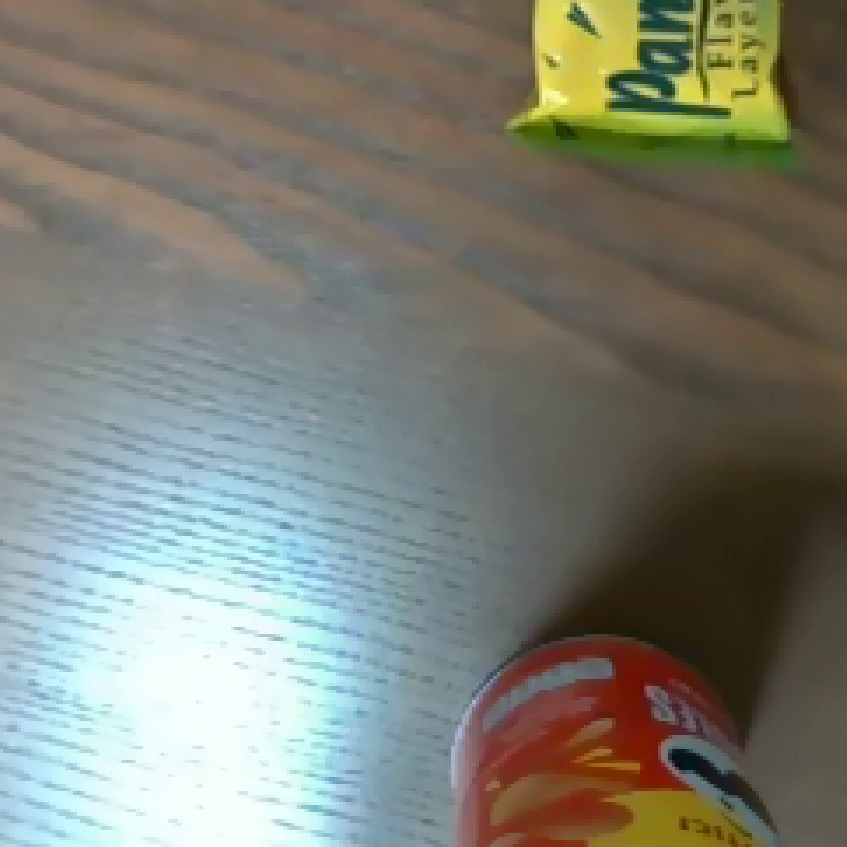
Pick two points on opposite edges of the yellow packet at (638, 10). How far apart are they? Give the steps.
Real size ~ 4.7 cm
Endpoints: (537, 10), (778, 10)
Apparent size = 778 - 537 = 241 px
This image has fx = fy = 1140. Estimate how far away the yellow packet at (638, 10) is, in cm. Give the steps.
Distance = focal length * real size / apparent size = 1140 * 4.7 / 241 = 22.2 cm
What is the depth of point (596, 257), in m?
0.244
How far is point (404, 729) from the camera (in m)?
0.272
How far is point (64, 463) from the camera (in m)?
0.257
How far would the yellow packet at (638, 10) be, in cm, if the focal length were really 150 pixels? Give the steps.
Distance = focal length * real size / apparent size = 150 * 4.7 / 241 = 2.9 cm
